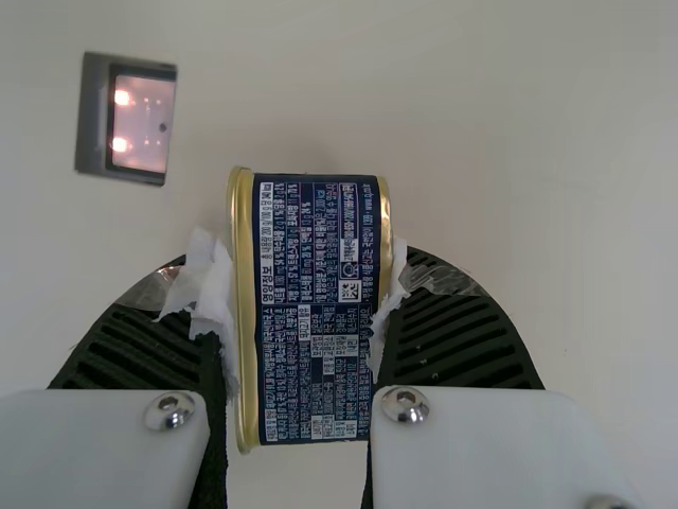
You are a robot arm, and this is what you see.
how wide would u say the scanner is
5.2 cm
